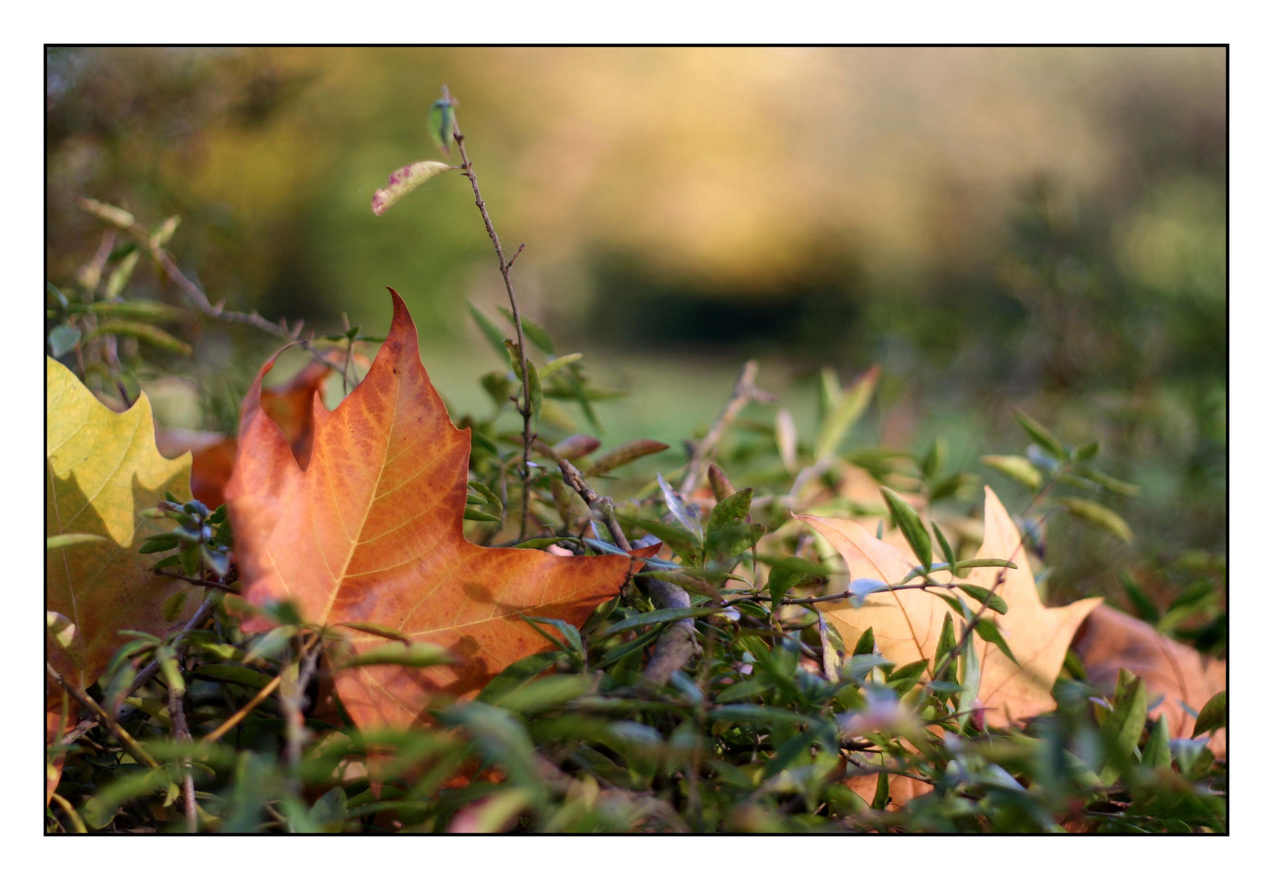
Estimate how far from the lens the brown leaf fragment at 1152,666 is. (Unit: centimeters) 44.3
